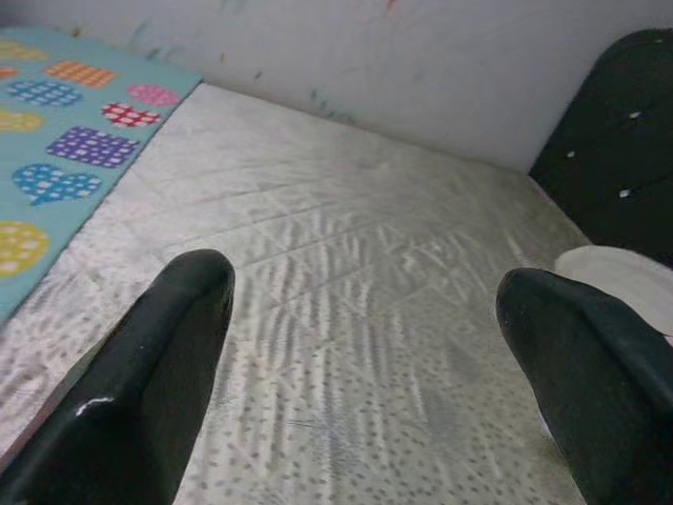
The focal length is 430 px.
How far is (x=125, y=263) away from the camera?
0.63m

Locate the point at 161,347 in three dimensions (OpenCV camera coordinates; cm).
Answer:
(-2.8, 1.4, 6.5)

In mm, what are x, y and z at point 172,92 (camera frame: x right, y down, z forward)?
(-472, -449, 1173)

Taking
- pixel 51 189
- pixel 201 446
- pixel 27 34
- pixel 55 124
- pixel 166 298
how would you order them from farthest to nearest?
pixel 27 34, pixel 55 124, pixel 51 189, pixel 201 446, pixel 166 298

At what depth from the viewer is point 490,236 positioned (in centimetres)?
111.4

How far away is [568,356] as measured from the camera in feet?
0.25

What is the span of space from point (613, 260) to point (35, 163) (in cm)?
117.1

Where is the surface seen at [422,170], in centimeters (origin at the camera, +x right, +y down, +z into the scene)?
(24.3, -25.8, 132.2)

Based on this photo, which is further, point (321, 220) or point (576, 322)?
point (321, 220)

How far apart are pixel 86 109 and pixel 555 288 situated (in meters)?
1.12

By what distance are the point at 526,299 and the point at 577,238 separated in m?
1.36

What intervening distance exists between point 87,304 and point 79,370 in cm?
57.9

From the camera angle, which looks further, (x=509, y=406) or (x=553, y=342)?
(x=509, y=406)

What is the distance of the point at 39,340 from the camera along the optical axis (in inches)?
19.64

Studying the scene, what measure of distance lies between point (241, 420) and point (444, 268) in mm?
556

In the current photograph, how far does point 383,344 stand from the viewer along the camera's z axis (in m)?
0.67

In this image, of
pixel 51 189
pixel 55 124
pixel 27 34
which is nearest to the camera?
pixel 51 189

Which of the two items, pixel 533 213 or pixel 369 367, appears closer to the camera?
pixel 369 367

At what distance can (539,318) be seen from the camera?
0.09m

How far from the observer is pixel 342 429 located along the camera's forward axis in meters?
0.53

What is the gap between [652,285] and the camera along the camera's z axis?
81.0cm

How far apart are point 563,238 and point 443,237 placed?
1.531 feet

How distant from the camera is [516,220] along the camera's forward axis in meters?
1.25
